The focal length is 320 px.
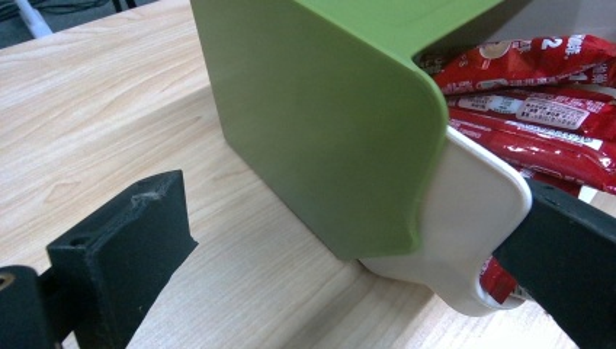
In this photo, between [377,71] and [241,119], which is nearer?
[377,71]

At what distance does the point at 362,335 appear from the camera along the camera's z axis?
0.159 meters

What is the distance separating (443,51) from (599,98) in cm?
7.0

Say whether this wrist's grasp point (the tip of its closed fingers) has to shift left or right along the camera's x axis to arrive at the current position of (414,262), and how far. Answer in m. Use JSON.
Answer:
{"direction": "right", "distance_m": 0.033}

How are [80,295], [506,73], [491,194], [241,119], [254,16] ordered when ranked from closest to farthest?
[80,295] < [491,194] < [254,16] < [506,73] < [241,119]

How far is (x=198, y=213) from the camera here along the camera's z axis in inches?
7.69

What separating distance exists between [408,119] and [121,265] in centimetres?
7.5

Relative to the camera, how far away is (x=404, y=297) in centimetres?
17.0

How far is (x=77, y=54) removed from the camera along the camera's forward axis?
0.933ft

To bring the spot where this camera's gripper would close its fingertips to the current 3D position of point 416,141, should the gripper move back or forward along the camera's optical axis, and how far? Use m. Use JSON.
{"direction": "back", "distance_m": 0.027}

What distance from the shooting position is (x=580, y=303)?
61 mm

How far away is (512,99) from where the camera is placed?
142 mm

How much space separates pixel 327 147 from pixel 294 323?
0.313 ft

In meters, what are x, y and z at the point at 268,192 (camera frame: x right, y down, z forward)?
(-0.026, 0.012, 0.206)

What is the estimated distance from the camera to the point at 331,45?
9.4cm

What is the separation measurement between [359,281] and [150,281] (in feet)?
0.418

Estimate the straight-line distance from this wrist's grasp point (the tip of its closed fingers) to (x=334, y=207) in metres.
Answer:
0.034

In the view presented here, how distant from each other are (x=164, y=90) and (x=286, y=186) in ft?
0.504

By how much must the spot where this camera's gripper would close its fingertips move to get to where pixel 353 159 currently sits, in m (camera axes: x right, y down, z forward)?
(0.007, -0.013, 0.001)

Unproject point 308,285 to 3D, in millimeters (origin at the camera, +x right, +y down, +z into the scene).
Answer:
(0, 61, 172)

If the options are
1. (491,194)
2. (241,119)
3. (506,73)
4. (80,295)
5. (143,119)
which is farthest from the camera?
(143,119)

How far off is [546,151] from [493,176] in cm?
5.6

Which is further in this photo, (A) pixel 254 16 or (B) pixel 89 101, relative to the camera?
(B) pixel 89 101

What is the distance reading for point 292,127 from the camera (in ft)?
0.453

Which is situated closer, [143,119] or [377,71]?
[377,71]

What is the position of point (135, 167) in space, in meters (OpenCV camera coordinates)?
(-0.117, -0.005, 0.214)

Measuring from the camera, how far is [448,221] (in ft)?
0.299
